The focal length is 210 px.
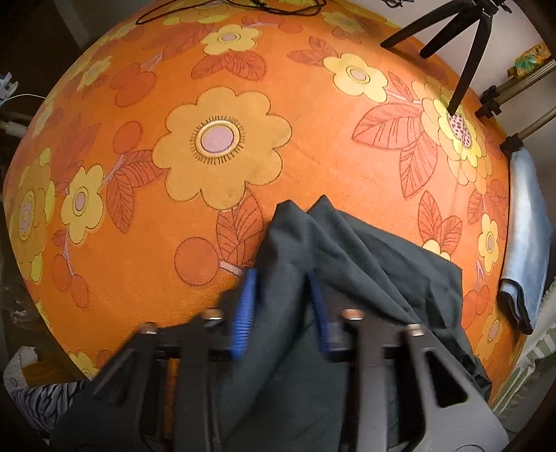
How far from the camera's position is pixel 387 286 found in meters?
0.12

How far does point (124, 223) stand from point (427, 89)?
0.35 meters

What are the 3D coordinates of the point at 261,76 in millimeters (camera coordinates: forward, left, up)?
(156, 16, 127)

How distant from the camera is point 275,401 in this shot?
10.7 cm

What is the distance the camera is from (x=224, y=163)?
140mm

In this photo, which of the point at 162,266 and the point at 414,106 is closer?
the point at 162,266

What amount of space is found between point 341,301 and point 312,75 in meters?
0.18

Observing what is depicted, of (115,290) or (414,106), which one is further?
(414,106)

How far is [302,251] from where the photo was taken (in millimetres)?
121

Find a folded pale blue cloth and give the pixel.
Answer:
[528,236]

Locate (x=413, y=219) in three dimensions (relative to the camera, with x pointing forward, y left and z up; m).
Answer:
(0.150, -0.109, 0.001)

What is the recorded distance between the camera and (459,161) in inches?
6.61

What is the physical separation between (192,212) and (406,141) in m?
0.19

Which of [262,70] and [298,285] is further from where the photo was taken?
[262,70]

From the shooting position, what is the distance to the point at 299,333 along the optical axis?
11.7 cm

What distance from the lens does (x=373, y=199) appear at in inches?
5.84

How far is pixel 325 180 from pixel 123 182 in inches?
6.02

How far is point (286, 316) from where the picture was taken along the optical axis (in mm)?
110
